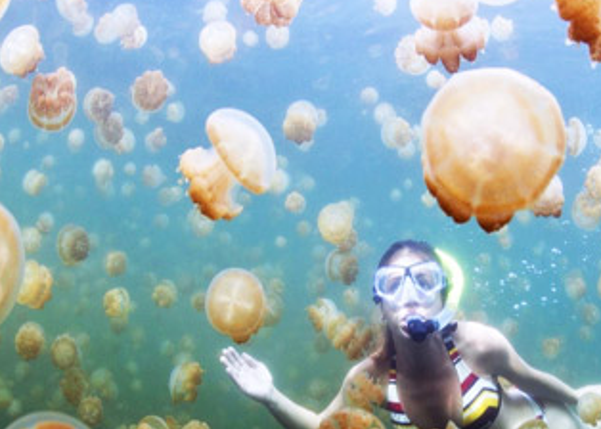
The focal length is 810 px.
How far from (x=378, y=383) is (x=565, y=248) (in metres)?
2.49

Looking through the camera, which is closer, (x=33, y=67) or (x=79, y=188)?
(x=33, y=67)

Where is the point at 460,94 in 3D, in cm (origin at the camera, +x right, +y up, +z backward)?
(58, 43, -291)

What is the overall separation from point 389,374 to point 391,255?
422 millimetres

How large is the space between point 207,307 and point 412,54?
5.59 ft

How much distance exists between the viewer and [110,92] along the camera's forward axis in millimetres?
5426

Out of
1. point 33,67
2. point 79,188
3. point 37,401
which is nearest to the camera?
point 37,401

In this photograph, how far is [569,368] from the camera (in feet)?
9.91

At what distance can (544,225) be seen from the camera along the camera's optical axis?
4.16 m

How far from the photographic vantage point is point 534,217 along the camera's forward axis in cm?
324

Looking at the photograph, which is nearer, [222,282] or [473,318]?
[473,318]

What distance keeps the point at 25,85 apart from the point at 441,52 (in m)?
5.45

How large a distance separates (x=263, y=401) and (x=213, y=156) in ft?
3.71

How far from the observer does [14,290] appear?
3.33m

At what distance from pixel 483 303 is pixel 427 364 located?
38cm

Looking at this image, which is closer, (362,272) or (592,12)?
(592,12)

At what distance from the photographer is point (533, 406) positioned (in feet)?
9.37

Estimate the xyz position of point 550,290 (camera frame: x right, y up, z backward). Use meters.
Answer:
(1.25, -0.38, -3.93)

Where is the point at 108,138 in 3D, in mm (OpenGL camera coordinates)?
(-1191, 459, -5306)

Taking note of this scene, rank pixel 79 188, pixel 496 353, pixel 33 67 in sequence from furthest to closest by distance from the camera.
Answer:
pixel 79 188
pixel 33 67
pixel 496 353

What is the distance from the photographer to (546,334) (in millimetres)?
3544

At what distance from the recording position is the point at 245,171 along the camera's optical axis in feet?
11.8

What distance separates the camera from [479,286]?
298 centimetres
